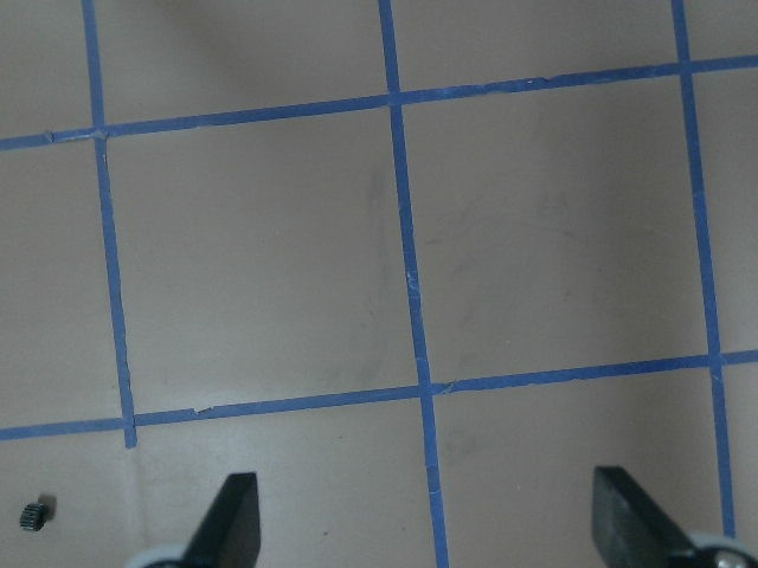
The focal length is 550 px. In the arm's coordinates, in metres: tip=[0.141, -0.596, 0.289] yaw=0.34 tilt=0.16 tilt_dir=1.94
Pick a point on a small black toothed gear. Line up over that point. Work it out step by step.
Small black toothed gear: pixel (36, 511)
Where the gripper would land: (400, 372)
Gap right in the image ~ -0.302 m
Gap up in the image ~ -0.107 m
Image right, in the arm's axes = (cos(yaw), sin(yaw)) = (cos(0.34), sin(0.34)) = (0.943, 0.333)
Image up, in the arm's axes = (-sin(yaw), cos(yaw)) = (-0.333, 0.943)
Move = gap right * image right + gap up * image up = -0.302 * (0.943, 0.333) + (-0.107) * (-0.333, 0.943) = (-0.249, -0.201) m
Target = tip + move = (0.141, -0.596) + (-0.249, -0.201) = (-0.108, -0.797) m
Length of the move = sqrt((-0.249)**2 + (-0.201)**2) = 0.320 m
Lined up already (within 0.02 m)? 0.320 >= 0.02, so no
